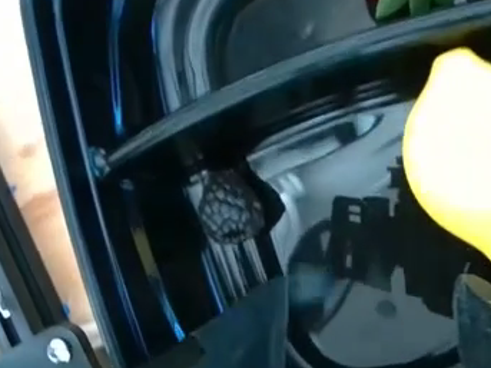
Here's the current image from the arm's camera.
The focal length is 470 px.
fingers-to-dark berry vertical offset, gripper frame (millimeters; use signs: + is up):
2
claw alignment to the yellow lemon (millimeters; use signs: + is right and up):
[32, 30]
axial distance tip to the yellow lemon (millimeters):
19
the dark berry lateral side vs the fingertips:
left
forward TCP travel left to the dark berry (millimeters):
59
